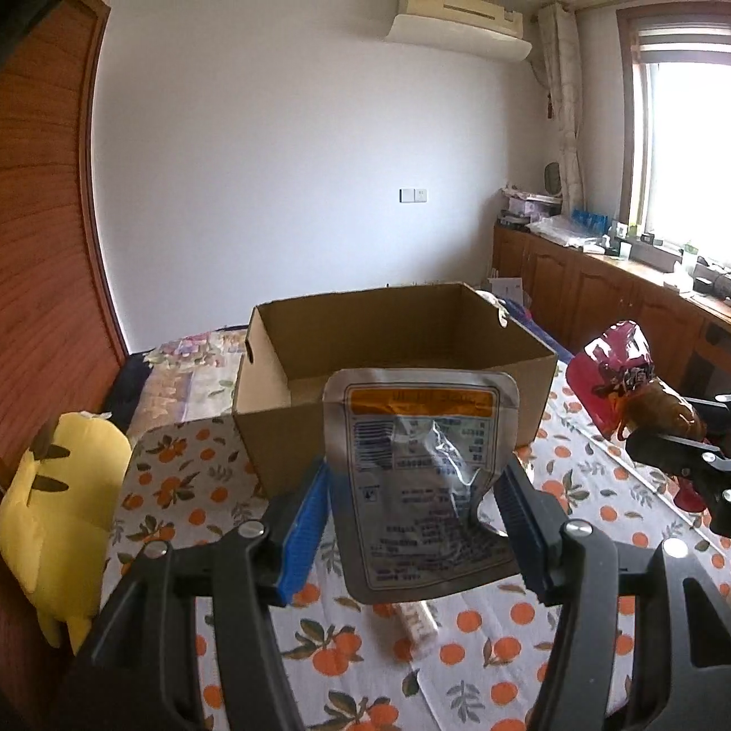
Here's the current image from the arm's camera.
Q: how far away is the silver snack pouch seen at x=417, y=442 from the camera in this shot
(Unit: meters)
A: 0.105
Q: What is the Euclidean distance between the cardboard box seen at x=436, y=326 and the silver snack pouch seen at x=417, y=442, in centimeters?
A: 43.0
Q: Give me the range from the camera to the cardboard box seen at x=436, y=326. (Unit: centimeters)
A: 52.4
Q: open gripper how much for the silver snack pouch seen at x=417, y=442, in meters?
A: 0.051
